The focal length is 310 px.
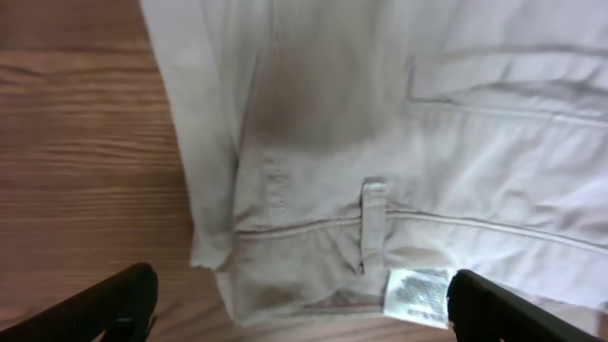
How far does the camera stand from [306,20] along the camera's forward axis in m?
0.15

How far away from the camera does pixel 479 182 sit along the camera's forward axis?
162mm

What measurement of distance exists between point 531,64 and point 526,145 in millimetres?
42

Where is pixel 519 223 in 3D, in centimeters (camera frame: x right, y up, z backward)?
(11.6, -2.8, -16.5)

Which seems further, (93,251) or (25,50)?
(93,251)

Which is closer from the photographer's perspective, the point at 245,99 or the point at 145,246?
the point at 245,99

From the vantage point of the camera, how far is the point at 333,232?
153mm

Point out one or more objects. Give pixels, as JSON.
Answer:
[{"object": "white label", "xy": [415, 295]}]

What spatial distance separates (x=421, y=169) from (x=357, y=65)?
0.06 meters

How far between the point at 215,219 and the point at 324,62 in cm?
10.2

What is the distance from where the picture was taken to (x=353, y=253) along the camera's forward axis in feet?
0.52

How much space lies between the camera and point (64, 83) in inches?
6.55

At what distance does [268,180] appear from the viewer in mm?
143

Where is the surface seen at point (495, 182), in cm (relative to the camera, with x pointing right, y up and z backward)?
(10.1, -0.6, -16.3)

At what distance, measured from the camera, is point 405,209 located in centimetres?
16.1

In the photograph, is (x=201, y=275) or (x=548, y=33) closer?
(x=548, y=33)

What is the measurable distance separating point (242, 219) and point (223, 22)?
0.10 meters

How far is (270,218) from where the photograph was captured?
144mm
